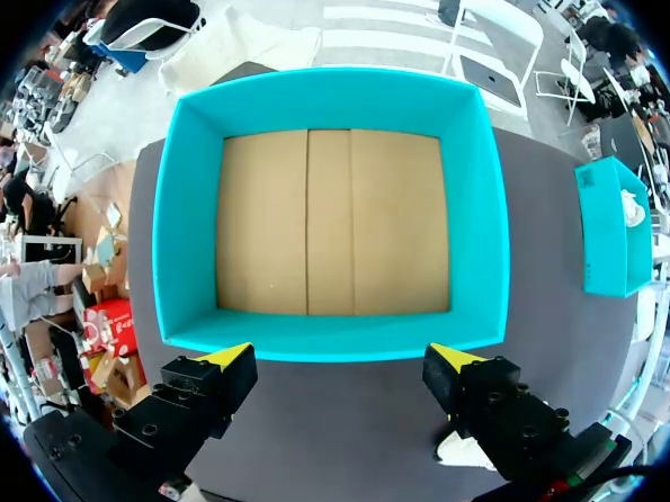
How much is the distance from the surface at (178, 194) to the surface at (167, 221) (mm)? I'd say 40 millimetres.
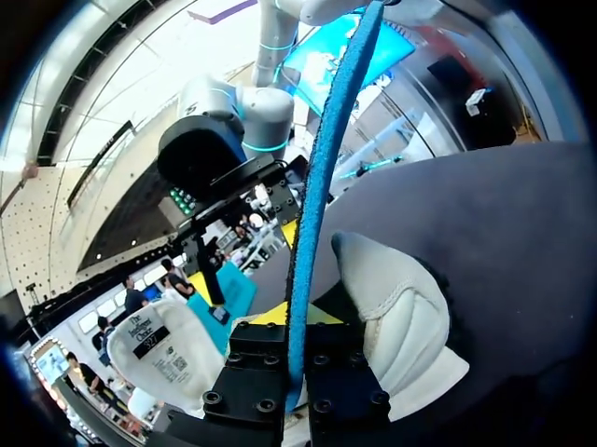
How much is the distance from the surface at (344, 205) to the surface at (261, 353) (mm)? I'd say 692 millimetres.
